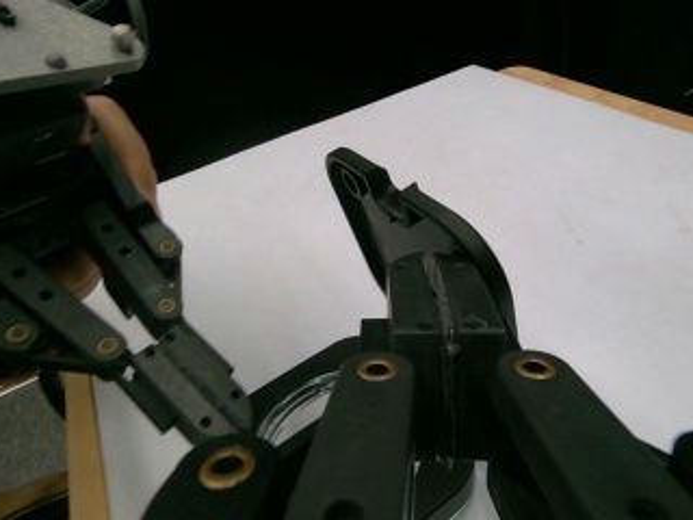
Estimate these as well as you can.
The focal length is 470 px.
Tell me which of the spot at <663, 419> and the spot at <124, 486> sits nearer to the lens.
Answer:
The spot at <663, 419>.
Which is closer to where the photo was taken from, the raised lid at <408, 232> or the spot at <70, 170>?
Answer:
The raised lid at <408, 232>.
How much distance separates the camera from the spot at <118, 148>?
Answer:
Around 17.5 centimetres.
